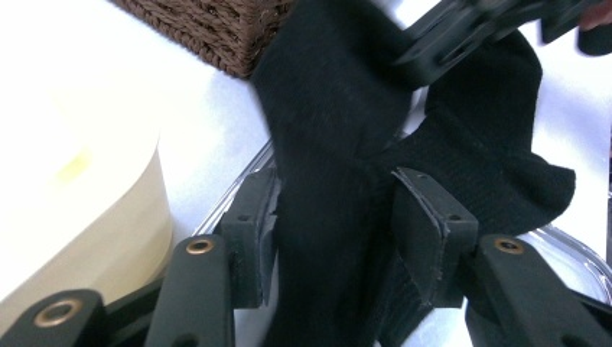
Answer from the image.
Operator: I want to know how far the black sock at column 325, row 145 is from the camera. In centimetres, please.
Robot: 10.0
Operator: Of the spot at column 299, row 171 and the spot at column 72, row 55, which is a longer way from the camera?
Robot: spot at column 72, row 55
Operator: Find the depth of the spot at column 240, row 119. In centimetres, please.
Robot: 16.8
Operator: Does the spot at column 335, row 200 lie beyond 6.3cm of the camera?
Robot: yep
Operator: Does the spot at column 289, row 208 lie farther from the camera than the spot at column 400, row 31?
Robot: nope
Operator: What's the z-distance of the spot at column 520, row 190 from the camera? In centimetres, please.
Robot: 17.4
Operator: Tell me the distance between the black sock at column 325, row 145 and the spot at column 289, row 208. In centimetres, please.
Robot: 2.4
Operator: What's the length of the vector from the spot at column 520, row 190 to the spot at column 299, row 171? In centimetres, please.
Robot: 14.4
